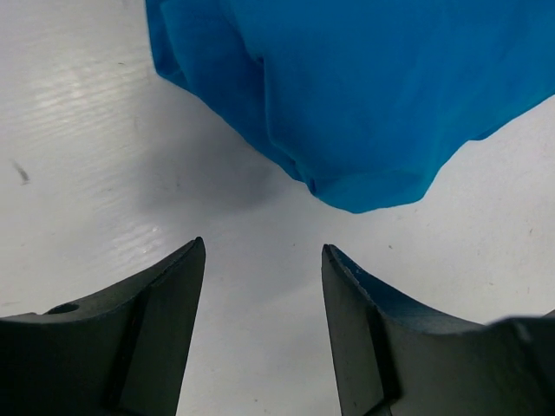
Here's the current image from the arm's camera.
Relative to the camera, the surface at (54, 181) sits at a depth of 183 mm.
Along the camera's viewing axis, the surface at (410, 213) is 260 mm out.
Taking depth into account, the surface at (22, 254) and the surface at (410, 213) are 257 mm apart.
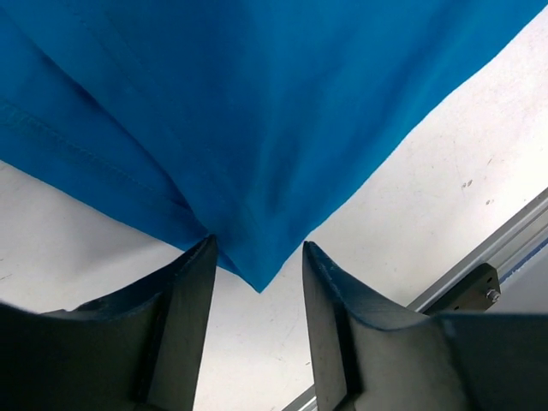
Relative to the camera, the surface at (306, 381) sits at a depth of 282 mm.
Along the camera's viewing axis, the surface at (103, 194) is 133 mm out.
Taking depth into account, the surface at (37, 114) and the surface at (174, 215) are 63 mm apart.
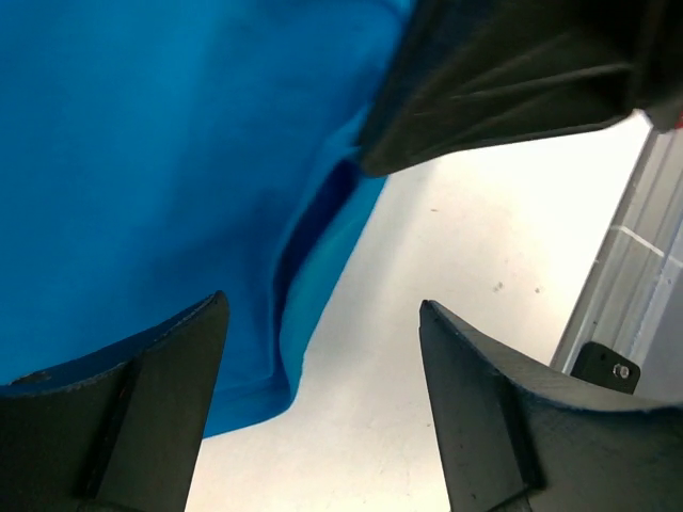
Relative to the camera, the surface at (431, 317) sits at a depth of 135 mm.
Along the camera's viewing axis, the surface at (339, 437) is 290 mm out.
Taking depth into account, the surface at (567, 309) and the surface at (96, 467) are 368 mm apart.
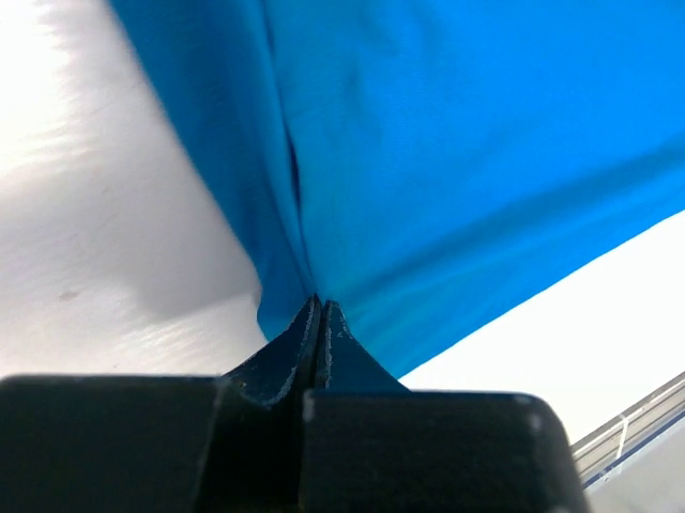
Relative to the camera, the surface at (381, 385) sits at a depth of 78 mm.
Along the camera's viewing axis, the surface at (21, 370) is 142 mm out.
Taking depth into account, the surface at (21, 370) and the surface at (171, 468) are 150 mm apart.
